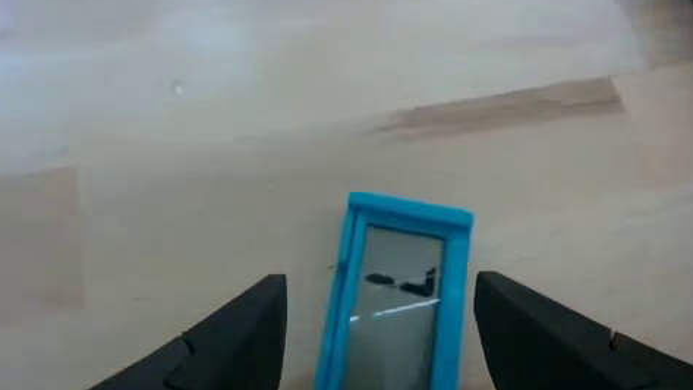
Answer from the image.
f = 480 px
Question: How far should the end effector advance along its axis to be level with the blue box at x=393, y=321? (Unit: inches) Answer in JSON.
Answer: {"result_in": 0.9}

